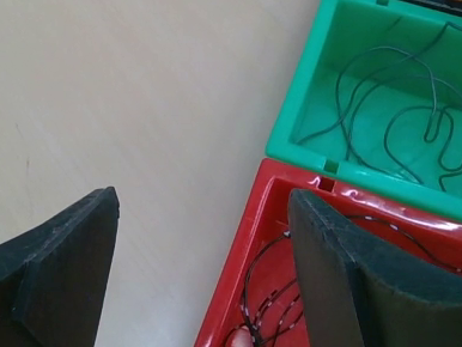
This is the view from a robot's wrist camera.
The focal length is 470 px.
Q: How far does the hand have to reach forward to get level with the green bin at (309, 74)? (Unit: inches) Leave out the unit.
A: 4.4
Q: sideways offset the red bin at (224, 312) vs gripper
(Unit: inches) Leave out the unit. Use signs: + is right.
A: 0.3
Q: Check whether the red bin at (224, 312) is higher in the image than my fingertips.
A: no
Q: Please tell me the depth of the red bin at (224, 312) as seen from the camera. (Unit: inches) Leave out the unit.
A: 8.4
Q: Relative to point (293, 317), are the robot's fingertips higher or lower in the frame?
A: higher
